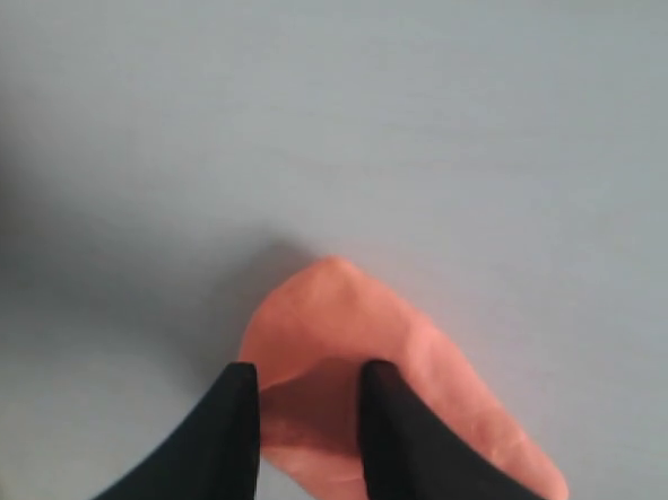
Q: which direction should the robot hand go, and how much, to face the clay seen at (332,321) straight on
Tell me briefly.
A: 0.2 inches to the right and 0.7 inches up, roughly.
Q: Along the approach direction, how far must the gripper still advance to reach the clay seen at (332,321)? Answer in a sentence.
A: The clay seen at (332,321) is 0.2 inches ahead.
